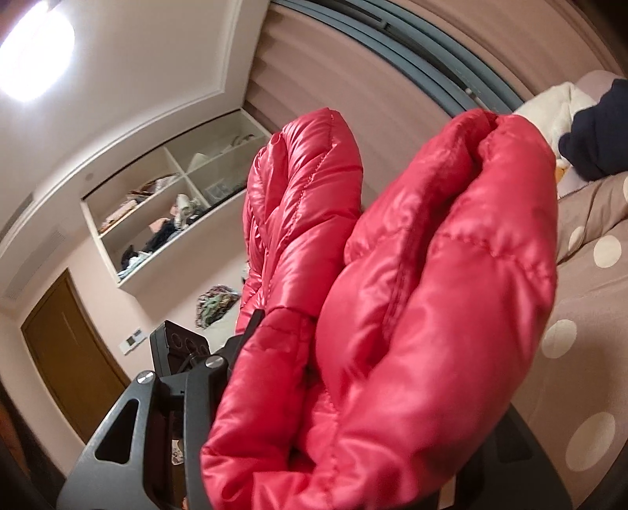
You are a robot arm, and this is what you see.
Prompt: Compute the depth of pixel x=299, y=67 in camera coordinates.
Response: I'd estimate 129.0 centimeters.

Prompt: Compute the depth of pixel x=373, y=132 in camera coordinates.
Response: I'd estimate 132.1 centimeters.

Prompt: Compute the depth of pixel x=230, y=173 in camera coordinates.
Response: I'd estimate 169.2 centimeters.

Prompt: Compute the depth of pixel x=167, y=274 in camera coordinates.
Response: I'd estimate 145.2 centimeters.

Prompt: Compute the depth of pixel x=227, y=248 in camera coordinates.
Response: I'd estimate 165.9 centimeters.

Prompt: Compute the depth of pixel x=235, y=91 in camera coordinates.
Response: I'd estimate 161.6 centimeters.

